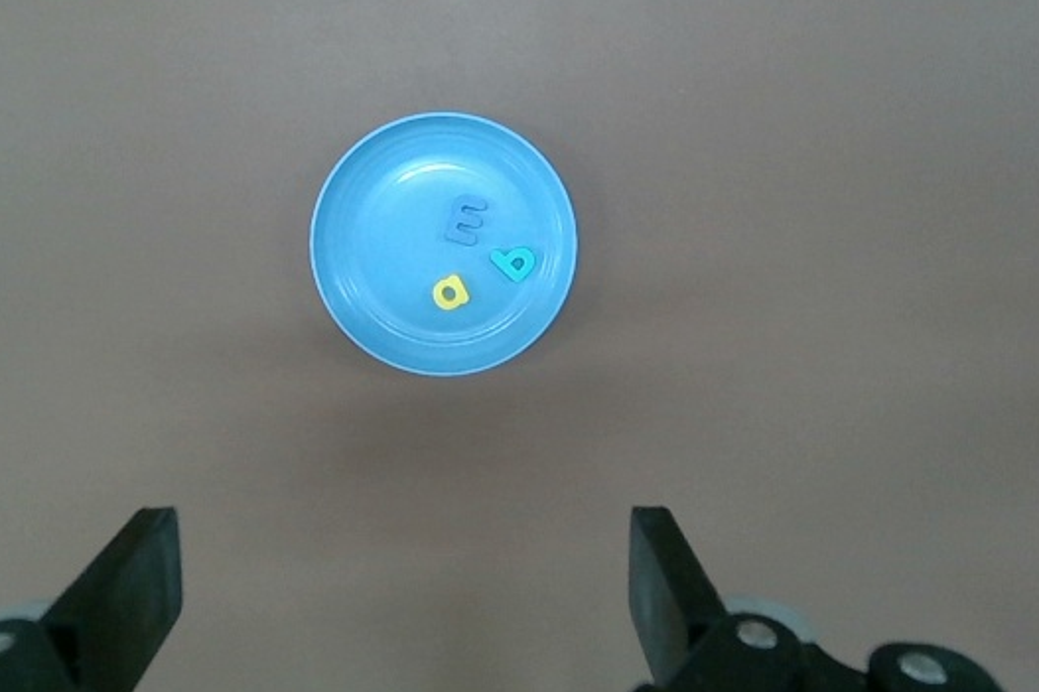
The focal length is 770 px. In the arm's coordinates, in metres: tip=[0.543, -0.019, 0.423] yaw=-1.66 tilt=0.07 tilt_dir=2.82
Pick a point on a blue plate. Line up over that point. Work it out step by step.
Blue plate: pixel (442, 231)
Going straight down, the gripper lands at: (450, 232)
Error right in the picture ≈ -0.006 m
Error up in the picture ≈ 0.001 m
Picture right, in the arm's axes = (cos(yaw), sin(yaw)) = (cos(-1.66), sin(-1.66)) = (-0.089, -0.996)
Picture up, in the arm's axes = (-sin(yaw), cos(yaw)) = (0.996, -0.089)
Move = error right × picture right + error up × picture up = -0.006 × (-0.089, -0.996) + 0.001 × (0.996, -0.089) = (0.002, 0.006) m
Target = tip + move = (0.543, -0.019) + (0.002, 0.006) = (0.545, -0.013) m
Distance to move = √(0.002² + 0.006²) = 0.006 m
Lined up before moving (within 0.02 m)? 0.006 < 0.02, so yes
